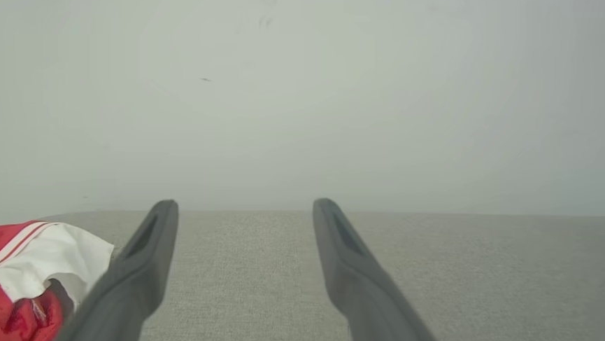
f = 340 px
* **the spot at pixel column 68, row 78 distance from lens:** 56.6cm
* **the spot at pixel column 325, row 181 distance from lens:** 66.8cm
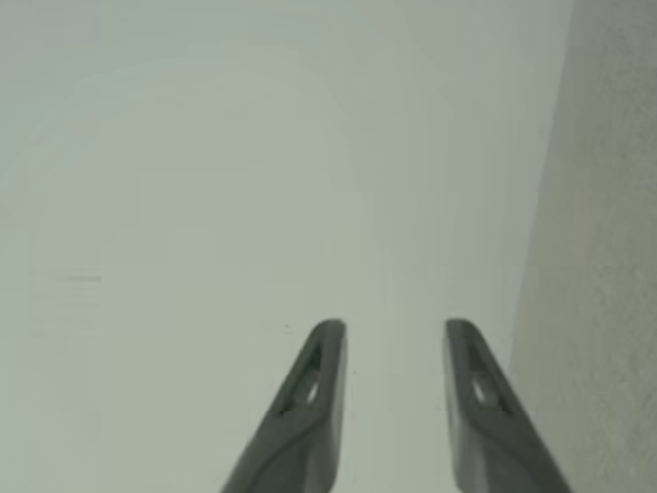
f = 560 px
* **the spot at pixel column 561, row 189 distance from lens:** 29.9cm
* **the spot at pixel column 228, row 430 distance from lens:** 85.6cm
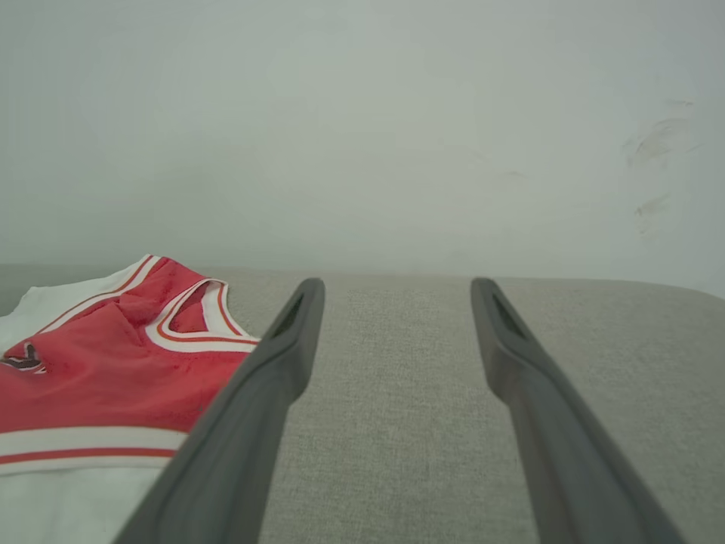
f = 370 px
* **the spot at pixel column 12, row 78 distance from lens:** 57.5cm
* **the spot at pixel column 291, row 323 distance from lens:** 9.2cm
